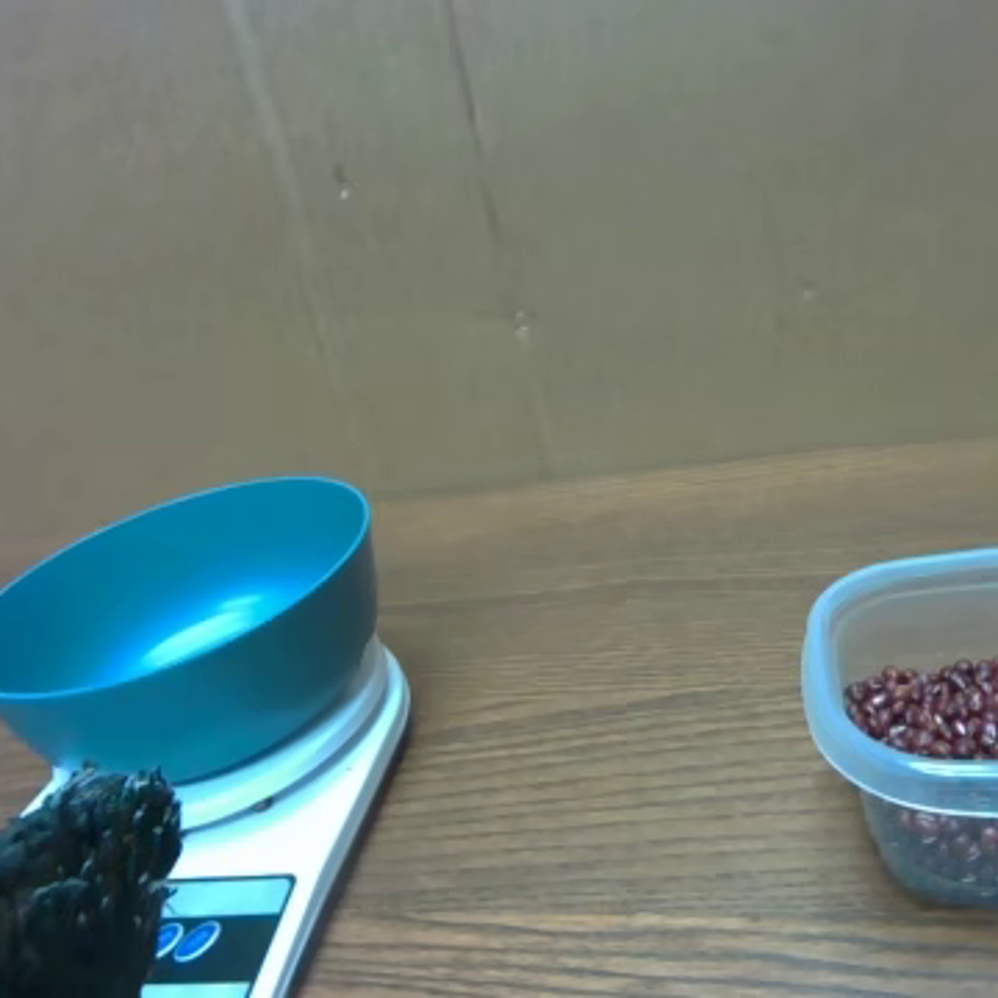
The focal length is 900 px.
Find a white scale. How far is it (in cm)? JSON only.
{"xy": [278, 813], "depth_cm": 34.7}
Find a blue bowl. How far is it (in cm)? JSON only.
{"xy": [187, 688], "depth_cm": 31.3}
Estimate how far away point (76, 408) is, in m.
0.689
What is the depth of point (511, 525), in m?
0.599
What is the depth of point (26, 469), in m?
0.721
